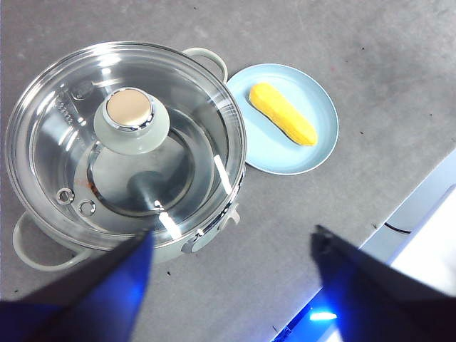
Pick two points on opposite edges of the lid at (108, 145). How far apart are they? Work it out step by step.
Physical span: about 24.3 cm
Edge pixels: (6, 152), (244, 136)
Span in the image = sqrt((244 - 6)^2 + (152 - 136)^2) = 239 px
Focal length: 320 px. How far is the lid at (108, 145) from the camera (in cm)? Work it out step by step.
Distance = focal length * physical span / span in the image = 320 * 24.3 / 239 = 32.5 cm
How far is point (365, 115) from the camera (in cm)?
57.5
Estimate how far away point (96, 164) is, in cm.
42.3
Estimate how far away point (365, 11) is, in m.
0.662
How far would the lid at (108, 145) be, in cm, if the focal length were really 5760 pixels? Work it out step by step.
Distance = focal length * physical span / span in the image = 5760 * 24.3 / 239 = 585.6 cm
